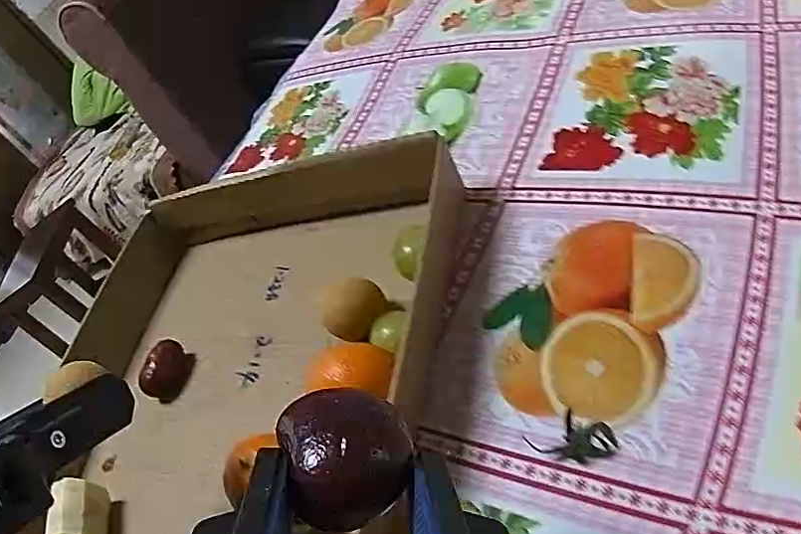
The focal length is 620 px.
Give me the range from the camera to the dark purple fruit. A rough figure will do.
Close to 11 centimeters.
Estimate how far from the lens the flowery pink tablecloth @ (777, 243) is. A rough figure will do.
Looks like 18 centimeters.
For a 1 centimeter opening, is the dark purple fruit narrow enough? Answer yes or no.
no
